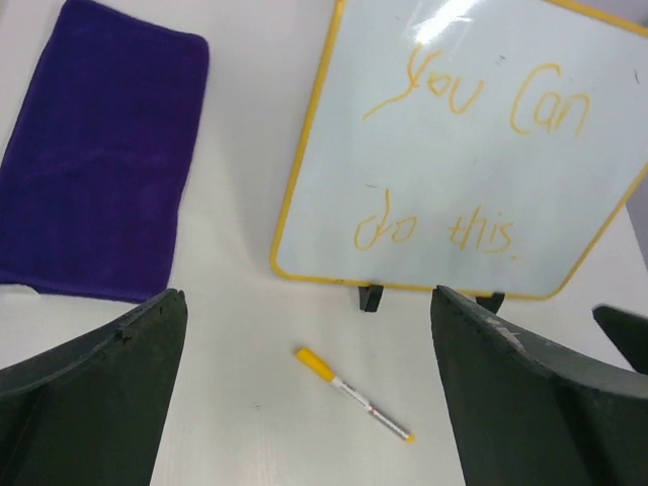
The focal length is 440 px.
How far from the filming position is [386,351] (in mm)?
446

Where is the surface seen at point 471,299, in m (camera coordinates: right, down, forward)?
(0.166, 0.064, 0.498)

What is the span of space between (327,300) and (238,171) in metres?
0.161

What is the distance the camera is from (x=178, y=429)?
34.9cm

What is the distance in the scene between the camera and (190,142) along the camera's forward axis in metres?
0.433

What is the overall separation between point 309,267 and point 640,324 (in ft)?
0.863

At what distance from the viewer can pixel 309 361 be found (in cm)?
40.5

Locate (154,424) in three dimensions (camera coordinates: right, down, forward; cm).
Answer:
(-4.6, 4.9, 11.7)

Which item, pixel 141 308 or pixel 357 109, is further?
pixel 357 109

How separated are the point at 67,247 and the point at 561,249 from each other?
0.480m

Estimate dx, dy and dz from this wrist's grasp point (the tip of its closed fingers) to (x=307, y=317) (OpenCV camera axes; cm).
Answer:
(-1.1, 5.3, 27.6)

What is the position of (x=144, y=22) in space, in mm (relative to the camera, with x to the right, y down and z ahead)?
(-190, -232, 453)

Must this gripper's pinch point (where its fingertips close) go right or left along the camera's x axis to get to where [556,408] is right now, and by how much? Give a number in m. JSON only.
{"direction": "right", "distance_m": 0.044}

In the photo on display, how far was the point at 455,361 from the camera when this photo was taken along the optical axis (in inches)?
4.92

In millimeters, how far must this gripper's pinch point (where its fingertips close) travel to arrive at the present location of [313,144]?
216

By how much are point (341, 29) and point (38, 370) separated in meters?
0.284

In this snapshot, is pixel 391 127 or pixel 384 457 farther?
pixel 384 457

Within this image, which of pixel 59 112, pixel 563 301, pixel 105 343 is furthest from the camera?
pixel 563 301

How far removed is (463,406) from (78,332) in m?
0.327

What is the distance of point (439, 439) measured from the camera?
0.436m

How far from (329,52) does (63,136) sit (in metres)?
0.250

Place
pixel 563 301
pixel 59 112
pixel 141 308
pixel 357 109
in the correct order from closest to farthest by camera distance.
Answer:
pixel 141 308
pixel 357 109
pixel 59 112
pixel 563 301

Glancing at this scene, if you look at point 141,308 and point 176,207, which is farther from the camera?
point 176,207

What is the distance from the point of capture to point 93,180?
37.7 centimetres

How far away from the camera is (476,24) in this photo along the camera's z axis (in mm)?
318

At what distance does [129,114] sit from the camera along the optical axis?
16.24 inches

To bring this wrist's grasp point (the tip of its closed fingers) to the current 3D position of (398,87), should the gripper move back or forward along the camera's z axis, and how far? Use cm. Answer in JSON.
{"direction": "forward", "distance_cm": 18.2}
